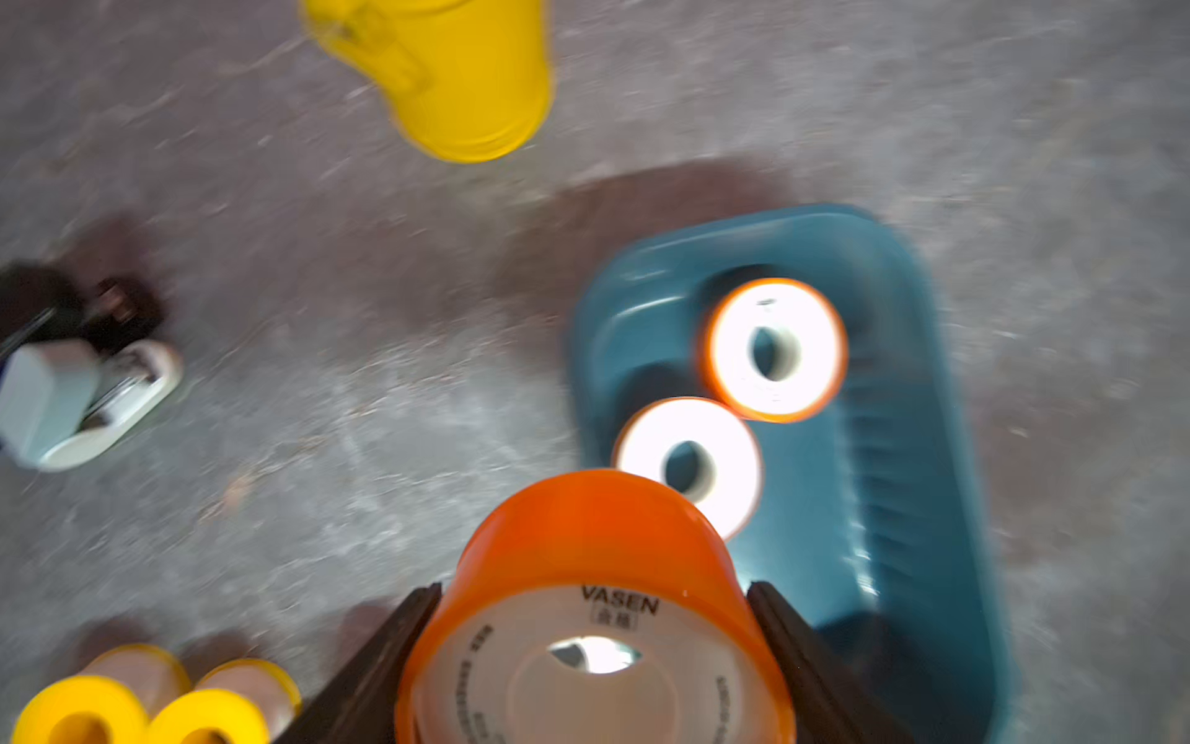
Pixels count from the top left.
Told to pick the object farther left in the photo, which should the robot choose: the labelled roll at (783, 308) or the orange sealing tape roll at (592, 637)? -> the orange sealing tape roll
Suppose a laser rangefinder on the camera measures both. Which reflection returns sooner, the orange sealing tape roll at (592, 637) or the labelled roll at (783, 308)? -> the orange sealing tape roll
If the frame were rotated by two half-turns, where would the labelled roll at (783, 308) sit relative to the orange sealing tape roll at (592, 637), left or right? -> right
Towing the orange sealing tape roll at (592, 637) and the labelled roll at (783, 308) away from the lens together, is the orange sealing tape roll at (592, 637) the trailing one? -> yes
